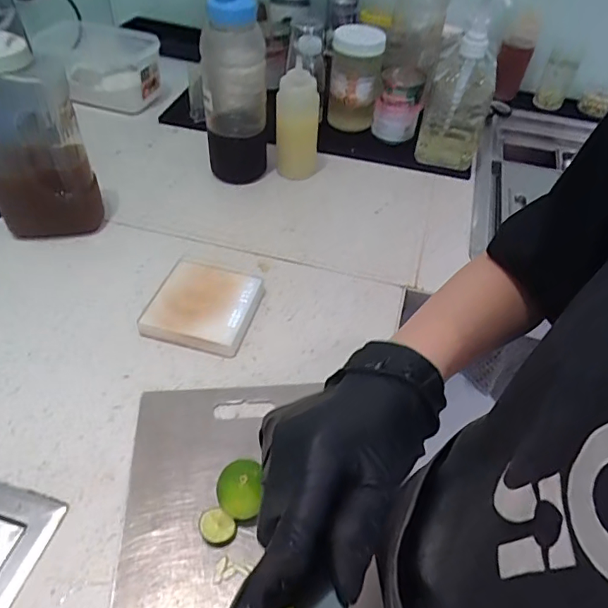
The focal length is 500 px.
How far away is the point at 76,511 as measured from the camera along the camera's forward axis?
1.541 ft

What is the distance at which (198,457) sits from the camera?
51.4cm

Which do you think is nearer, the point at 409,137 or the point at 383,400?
the point at 383,400

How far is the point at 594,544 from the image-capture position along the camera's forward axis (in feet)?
0.756

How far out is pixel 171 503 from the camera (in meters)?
0.479

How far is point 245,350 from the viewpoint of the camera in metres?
0.603

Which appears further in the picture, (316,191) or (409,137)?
(409,137)

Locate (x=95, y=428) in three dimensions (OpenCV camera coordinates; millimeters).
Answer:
(-217, 130, 525)

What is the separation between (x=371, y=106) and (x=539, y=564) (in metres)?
0.854

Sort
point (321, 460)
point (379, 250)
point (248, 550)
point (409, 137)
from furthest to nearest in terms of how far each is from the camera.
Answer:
point (409, 137) > point (379, 250) > point (248, 550) > point (321, 460)

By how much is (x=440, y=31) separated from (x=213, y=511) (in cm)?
87.3

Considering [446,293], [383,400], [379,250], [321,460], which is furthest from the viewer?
[379,250]

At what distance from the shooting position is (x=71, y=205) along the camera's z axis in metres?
0.671

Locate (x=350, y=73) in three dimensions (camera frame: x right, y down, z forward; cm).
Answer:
(7.8, -39.0, 85.1)

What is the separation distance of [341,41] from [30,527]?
827mm

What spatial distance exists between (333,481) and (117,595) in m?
0.312

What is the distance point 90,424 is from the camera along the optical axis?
52.8 cm

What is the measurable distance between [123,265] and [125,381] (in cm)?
18.2

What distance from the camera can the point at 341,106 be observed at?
904mm

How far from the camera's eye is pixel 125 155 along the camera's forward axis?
81.9 cm

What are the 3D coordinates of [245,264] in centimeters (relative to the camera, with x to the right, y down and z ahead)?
(-8.2, -5.6, 70.3)

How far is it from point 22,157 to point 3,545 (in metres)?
0.430
